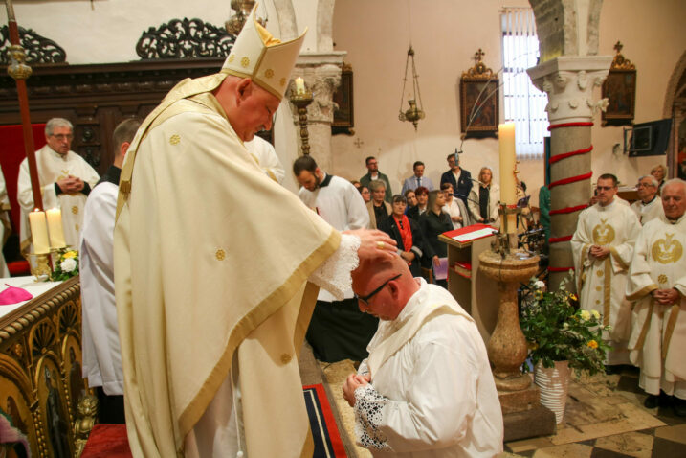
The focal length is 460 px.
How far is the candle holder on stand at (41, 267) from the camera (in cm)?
292.2
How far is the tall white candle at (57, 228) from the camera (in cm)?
312.1
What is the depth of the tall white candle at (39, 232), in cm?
301.2
